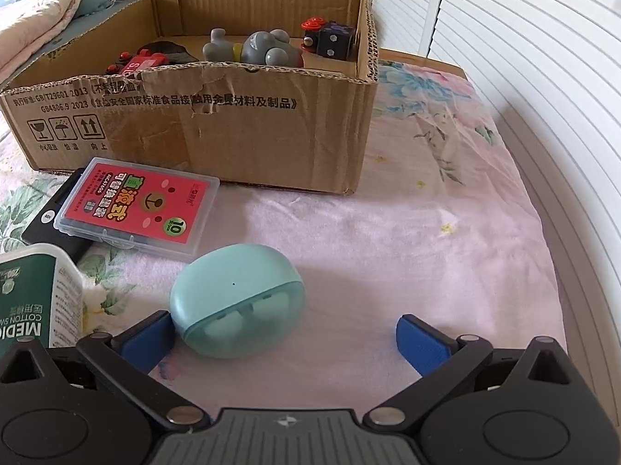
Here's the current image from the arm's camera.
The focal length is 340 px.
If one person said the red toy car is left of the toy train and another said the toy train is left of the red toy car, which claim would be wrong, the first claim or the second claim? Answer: the second claim
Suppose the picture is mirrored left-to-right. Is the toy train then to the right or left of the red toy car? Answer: left
